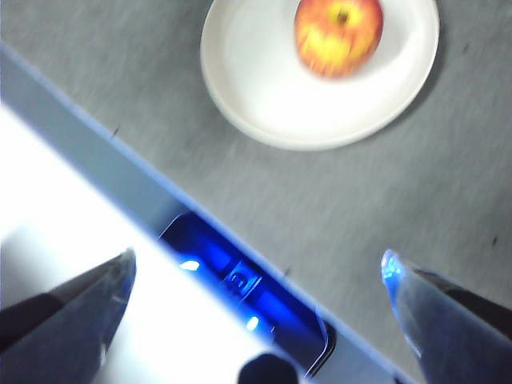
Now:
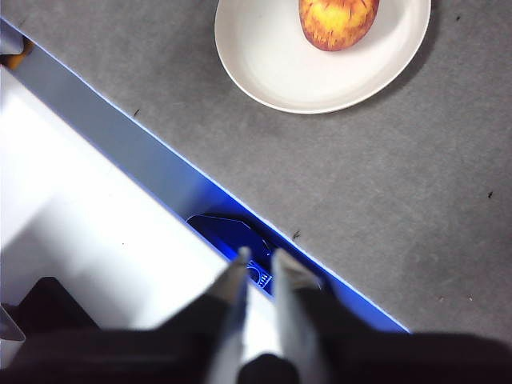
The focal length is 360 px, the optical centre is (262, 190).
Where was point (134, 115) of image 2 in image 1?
[114, 134]
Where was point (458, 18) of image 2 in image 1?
[466, 48]
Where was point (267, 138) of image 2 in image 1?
[258, 168]
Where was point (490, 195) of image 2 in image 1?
[494, 241]
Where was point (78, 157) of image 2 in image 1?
[50, 179]
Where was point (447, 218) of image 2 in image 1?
[449, 265]
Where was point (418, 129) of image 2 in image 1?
[420, 165]
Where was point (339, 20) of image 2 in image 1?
[338, 51]
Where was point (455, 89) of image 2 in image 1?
[460, 124]
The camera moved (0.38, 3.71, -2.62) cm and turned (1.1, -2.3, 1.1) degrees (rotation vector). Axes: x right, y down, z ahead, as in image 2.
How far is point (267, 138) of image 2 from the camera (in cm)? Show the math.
Same point in image 1: (258, 168)
Lens distortion: small
Without the rotation = (258, 168) rotated by (-1.1, 2.3, -1.1) degrees = (272, 175)
Parallax in y = 175 - 138 = 37 px
Pixels from centre = 175 - 190 = -15 px
Depth = (focal length × move down - pixels from centre × move ahead) / parallax = (360 × 3.71 - (-15) × (-2.62)) / 37 = (1335.6 - 39.3) / 37 = 1296.3 / 37 = 35.0 cm
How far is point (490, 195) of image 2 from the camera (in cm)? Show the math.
Same point in image 1: (494, 241)
Lens distortion: small
Without the rotation = (494, 241) rotated by (-1.1, 2.3, -1.1) degrees = (517, 245)
Parallax in y = 245 - 195 = 50 px
Pixels from centre = 245 - 190 = 55 px
Depth = (focal length × move down - pixels from centre × move ahead) / parallax = (360 × 3.71 - 55 × (-2.62)) / 50 = (1335.6 - (-144.1)) / 50 = 1479.7 / 50 = 29.6 cm
